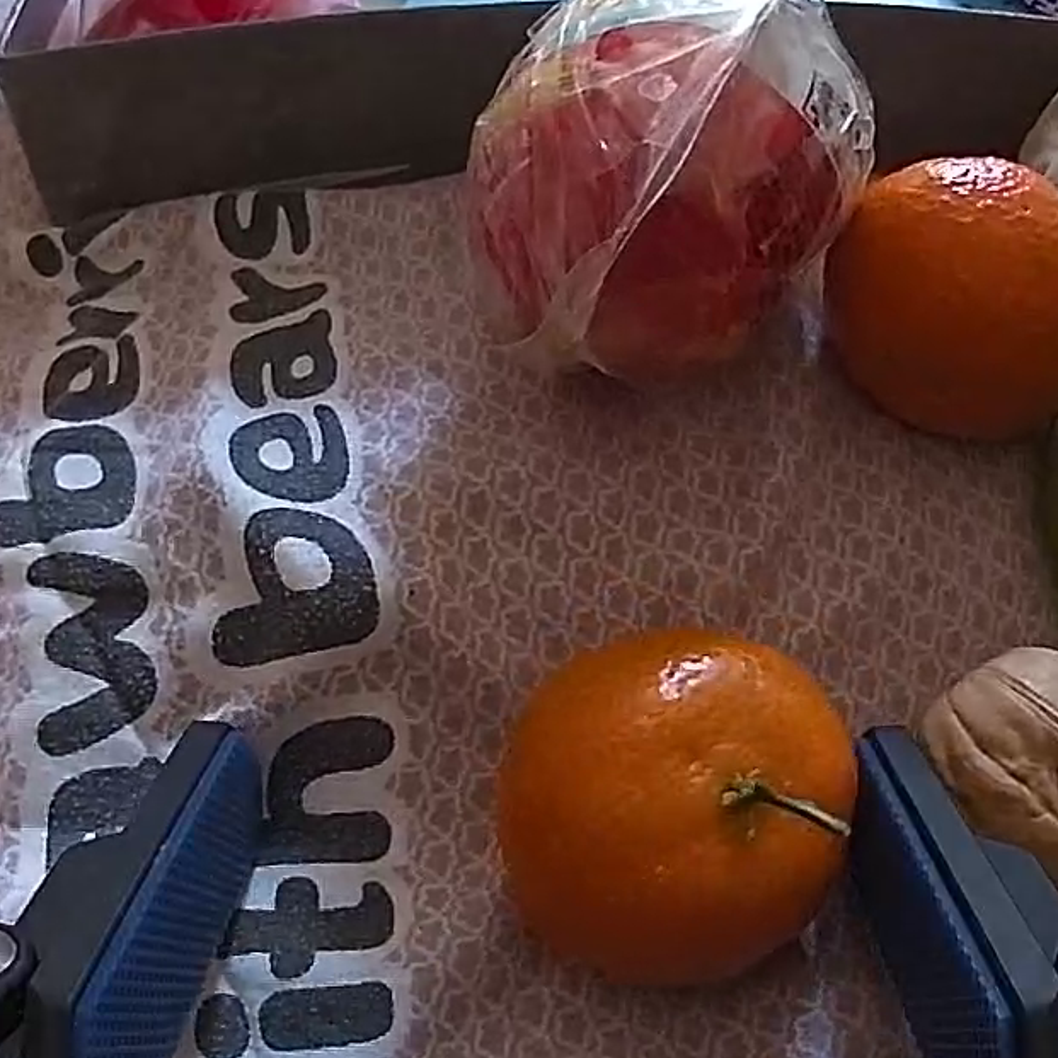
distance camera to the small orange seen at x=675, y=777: 3.8 inches
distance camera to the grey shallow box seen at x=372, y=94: 6.4 inches
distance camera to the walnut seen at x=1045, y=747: 4.0 inches
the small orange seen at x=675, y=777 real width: 1.4 inches
